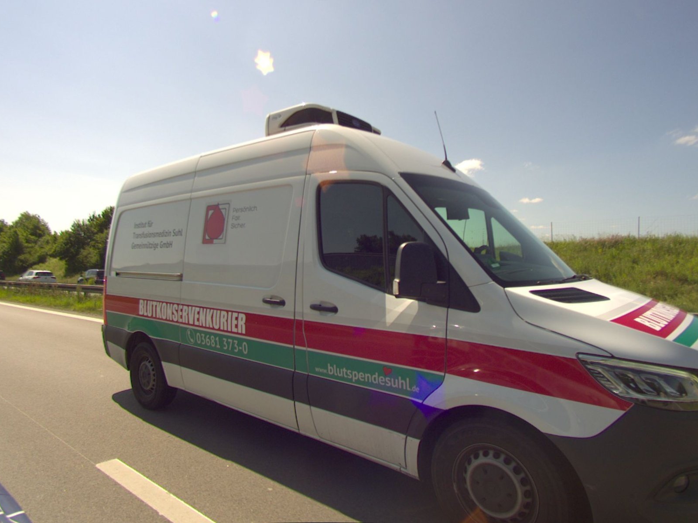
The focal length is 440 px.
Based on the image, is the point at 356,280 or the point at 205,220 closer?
the point at 205,220

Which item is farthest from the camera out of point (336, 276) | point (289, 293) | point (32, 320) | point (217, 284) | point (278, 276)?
point (32, 320)

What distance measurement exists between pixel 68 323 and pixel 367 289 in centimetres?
1117

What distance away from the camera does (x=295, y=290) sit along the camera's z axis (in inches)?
139

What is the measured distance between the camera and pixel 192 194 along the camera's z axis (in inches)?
171

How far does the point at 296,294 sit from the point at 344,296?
0.41 metres

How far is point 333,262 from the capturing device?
17.0ft

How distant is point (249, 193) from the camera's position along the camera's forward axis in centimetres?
483

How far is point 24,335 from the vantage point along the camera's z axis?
9.38m

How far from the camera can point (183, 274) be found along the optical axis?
4346mm

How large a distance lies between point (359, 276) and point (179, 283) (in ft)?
6.20

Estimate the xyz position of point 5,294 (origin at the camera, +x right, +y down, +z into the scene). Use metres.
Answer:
(-18.86, 1.77, 22.86)

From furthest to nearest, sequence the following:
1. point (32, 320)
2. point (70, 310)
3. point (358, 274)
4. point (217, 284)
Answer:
point (70, 310) → point (32, 320) → point (358, 274) → point (217, 284)

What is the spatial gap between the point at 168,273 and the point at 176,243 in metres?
0.49

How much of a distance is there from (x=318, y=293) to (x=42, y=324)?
11374mm

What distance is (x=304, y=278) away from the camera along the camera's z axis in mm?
3877

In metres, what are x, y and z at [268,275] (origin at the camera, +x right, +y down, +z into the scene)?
(-0.71, 0.12, 3.78)

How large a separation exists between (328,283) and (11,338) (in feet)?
29.2

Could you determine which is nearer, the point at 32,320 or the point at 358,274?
the point at 358,274

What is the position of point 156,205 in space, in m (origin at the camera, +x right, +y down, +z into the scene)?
(-2.03, -0.57, 4.46)

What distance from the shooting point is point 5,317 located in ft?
43.7

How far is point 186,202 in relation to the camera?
14.0 feet
